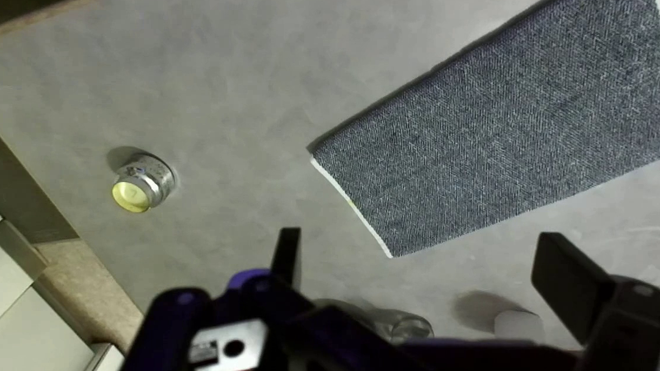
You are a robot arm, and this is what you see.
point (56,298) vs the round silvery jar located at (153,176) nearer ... round silvery jar located at (153,176)
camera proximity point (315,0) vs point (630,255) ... point (315,0)
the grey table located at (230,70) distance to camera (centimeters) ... 57
